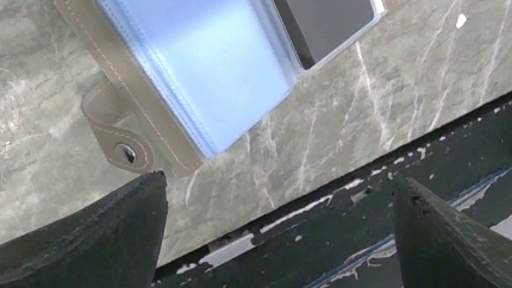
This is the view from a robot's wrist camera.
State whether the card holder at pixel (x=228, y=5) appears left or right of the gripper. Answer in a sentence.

From the hand's current position, the card holder at pixel (x=228, y=5) is to the left.

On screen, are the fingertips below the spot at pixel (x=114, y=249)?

No.

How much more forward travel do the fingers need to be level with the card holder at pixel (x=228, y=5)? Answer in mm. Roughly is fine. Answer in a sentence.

Measured along the approach axis, the fingertips are short of the card holder at pixel (x=228, y=5) by 109 mm.

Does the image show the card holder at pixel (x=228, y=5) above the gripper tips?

Yes.

